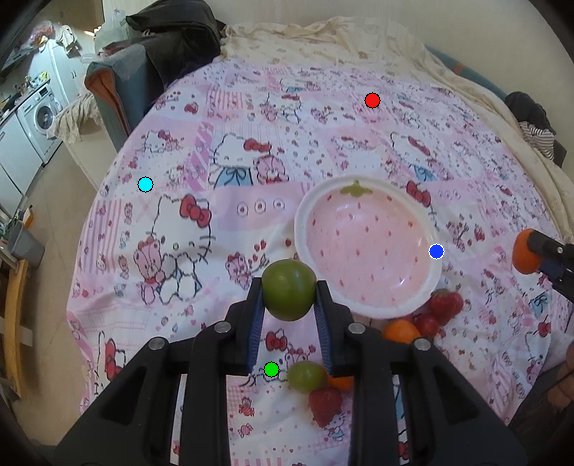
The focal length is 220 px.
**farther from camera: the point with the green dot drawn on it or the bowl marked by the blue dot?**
bowl marked by the blue dot

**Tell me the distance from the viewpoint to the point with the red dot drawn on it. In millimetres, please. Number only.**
459

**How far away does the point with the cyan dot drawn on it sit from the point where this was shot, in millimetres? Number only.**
245

